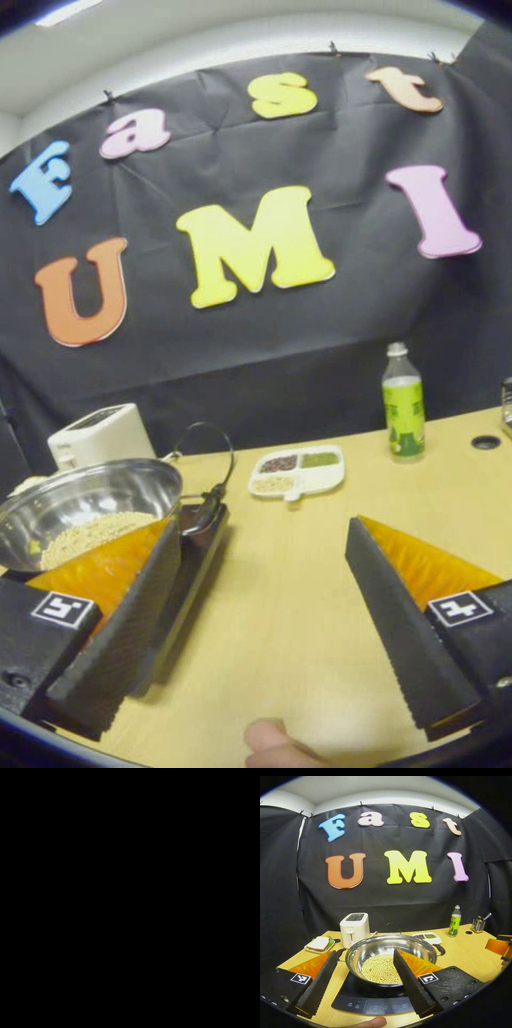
Operator: Guess how far the square black-and-white fiducial marker at pixel (299, 978) is from the lens. Answer in meters.
Robot: Close to 0.046 m.
Operator: Which is closest to the camera between point (457, 924) and point (447, 882)?
Robot: The closer one is point (457, 924).
Operator: What's the camera's distance to point (327, 938)? Answer in meters.
Robot: Depth: 0.501 m.
Operator: Pick the farther one: point (319, 829) or point (341, 967).
Robot: Probably point (319, 829).
Operator: Tell me how far into the scene point (373, 856) sits, measured from the camera. Answer in meters.
Robot: Point (373, 856) sits about 0.758 m away.
Operator: How far away does point (355, 830) sit from the point where this was shot? Answer in meters.
Robot: I'd estimate 0.711 m.
Operator: how far away is the square black-and-white fiducial marker at pixel (299, 978) from point (355, 830)
Answer in meters.
Robot: Approximately 1.000 m.
